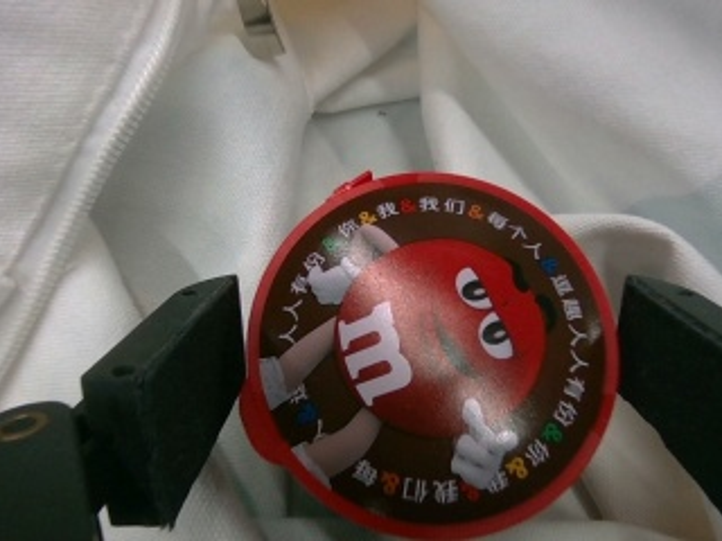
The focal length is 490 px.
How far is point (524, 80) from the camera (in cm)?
13.2
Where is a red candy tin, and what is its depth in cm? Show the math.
Position in the image: (432, 352)
Edge pixels: (265, 272), (598, 439)
Apparent span = √((598 − 265)² + (439 − 272)²) = 373 px
Actual span ≈ 6.3 cm
Distance = focal length × actual span ÷ apparent span = 490 × 6.3 ÷ 373 = 8.3 cm
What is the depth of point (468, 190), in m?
0.093
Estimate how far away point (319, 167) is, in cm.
17.4
